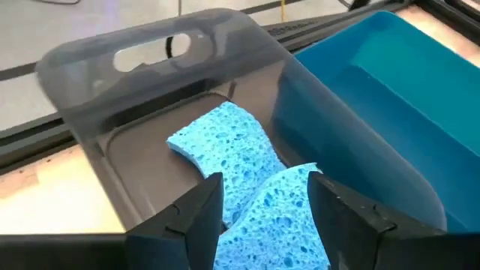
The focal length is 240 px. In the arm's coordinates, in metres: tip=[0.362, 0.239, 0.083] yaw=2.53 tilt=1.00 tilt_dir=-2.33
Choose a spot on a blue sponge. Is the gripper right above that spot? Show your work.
Blue sponge: pixel (281, 225)
Where the gripper would land: (244, 210)
Error right in the image ≈ 0.023 m
Error up in the image ≈ -0.007 m
Image right, in the arm's axes = (cos(yaw), sin(yaw)) = (cos(2.53), sin(2.53)) = (-0.819, 0.574)
Image up, in the arm's axes = (-sin(yaw), cos(yaw)) = (-0.574, -0.819)
Move = error right * image right + error up * image up = 0.023 * (-0.819, 0.574) + (-0.007) * (-0.574, -0.819) = (-0.015, 0.019) m
Target = tip + move = (0.362, 0.239) + (-0.015, 0.019) = (0.347, 0.258) m
Length of the move = sqrt((-0.015)^2 + 0.019^2) = 0.024 m
Lined up (within 0.02 m)? 0.024 >= 0.02, so no
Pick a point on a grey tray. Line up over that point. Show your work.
Grey tray: pixel (142, 45)
Where the gripper would land: (244, 210)
Error right in the image ≈ -0.077 m
Error up in the image ≈ 0.098 m
Image right, in the arm's axes = (cos(yaw), sin(yaw)) = (cos(2.53), sin(2.53)) = (-0.819, 0.574)
Image up, in the arm's axes = (-sin(yaw), cos(yaw)) = (-0.574, -0.819)
Move = error right * image right + error up * image up = -0.077 * (-0.819, 0.574) + 0.098 * (-0.574, -0.819) = (0.007, -0.124) m
Target = tip + move = (0.362, 0.239) + (0.007, -0.124) = (0.369, 0.115) m
Length of the move = sqrt(0.007^2 + (-0.124)^2) = 0.124 m
Lined up to begin with (within 0.02 m)? 0.124 >= 0.02, so no
